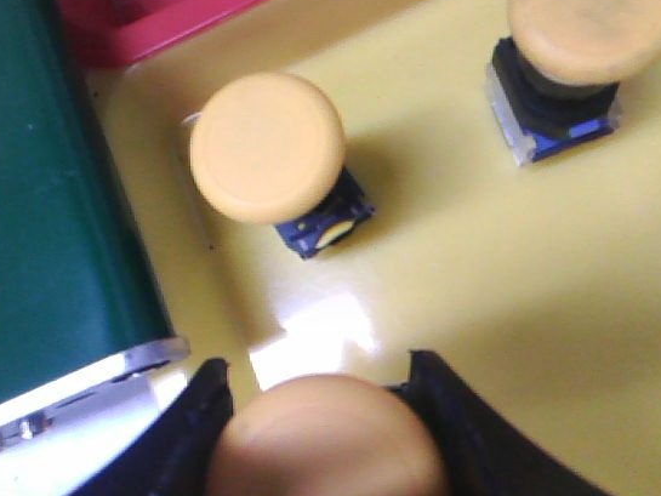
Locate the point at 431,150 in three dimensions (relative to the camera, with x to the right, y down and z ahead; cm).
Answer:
(3.6, -3.5, 21.4)

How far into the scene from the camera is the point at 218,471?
0.290ft

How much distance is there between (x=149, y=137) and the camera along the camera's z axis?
8.50 inches

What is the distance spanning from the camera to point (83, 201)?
0.162 m

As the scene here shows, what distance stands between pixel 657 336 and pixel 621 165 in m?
0.057

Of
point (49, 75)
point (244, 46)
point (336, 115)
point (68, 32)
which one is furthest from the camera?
point (244, 46)

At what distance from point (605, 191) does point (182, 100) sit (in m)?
0.155

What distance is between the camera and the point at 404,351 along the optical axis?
20.7 centimetres

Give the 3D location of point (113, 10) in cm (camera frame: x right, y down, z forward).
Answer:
(-8.7, -9.5, 23.8)

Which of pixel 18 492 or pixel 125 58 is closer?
pixel 125 58

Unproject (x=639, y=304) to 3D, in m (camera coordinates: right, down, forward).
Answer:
(0.101, 0.019, 0.197)

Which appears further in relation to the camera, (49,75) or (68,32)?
(68,32)

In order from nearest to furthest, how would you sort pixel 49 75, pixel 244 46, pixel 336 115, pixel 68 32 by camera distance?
pixel 336 115 → pixel 49 75 → pixel 68 32 → pixel 244 46

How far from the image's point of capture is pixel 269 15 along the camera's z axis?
0.683 ft

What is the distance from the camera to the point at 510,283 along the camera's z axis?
0.204 metres

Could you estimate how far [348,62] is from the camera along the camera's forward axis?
22.4cm

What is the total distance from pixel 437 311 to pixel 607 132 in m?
0.080

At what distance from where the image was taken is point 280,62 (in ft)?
0.740

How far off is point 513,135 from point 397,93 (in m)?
0.045

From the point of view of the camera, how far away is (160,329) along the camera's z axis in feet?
0.521

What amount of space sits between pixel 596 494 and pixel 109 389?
0.197 m
